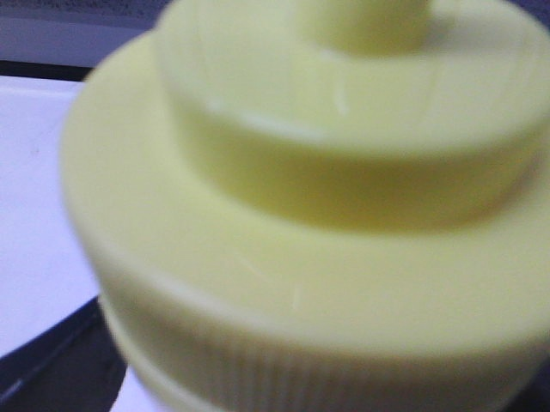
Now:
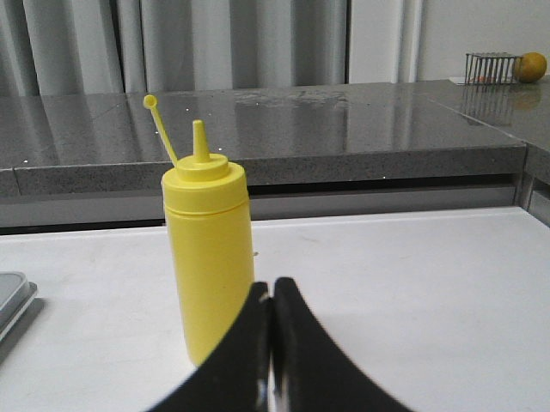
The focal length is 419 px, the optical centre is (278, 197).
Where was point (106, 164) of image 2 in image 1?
out of view
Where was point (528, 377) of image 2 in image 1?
out of view
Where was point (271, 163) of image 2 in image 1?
out of view
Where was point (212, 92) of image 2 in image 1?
out of view
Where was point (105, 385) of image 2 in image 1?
out of view
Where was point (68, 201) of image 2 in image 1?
[3, 24]
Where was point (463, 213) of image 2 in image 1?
out of view
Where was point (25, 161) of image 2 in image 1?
out of view
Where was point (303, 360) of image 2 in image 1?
on the gripper
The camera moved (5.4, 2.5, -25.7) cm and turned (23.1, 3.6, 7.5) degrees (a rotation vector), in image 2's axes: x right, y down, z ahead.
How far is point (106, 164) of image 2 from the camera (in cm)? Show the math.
Same point in image 1: out of view, so can't triangulate
Depth ≈ 55.2 cm
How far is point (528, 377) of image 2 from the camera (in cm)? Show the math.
Same point in image 1: out of view, so can't triangulate
Depth ≈ 31.3 cm
